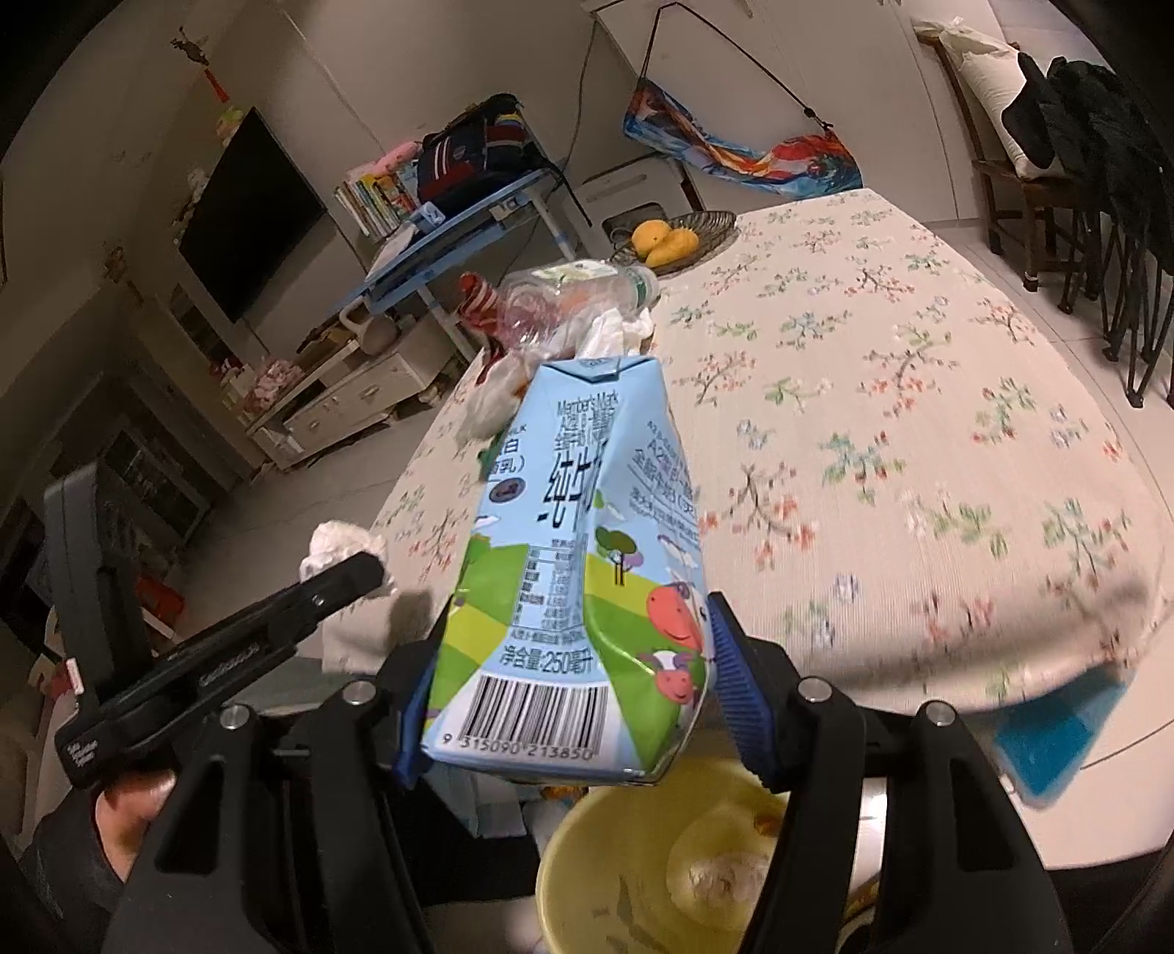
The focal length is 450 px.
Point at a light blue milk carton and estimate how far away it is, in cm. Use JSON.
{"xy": [580, 514], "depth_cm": 10.5}
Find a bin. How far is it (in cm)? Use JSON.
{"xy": [639, 867], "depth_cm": 34.7}
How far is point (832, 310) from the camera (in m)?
0.248
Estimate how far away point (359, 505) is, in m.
1.502
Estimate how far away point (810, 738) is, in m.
0.062
